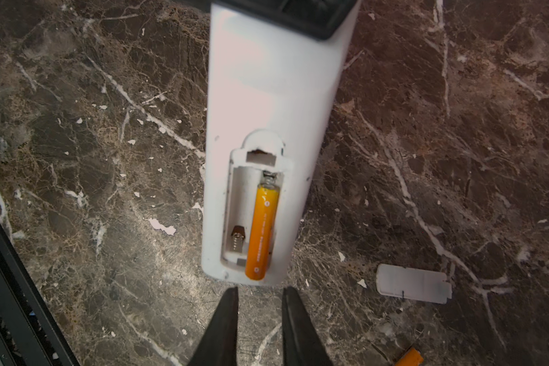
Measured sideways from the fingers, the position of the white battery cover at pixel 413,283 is fourteen centimetres to the right.
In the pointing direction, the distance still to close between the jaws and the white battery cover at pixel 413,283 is eight centimetres.
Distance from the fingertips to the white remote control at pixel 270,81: eight centimetres.
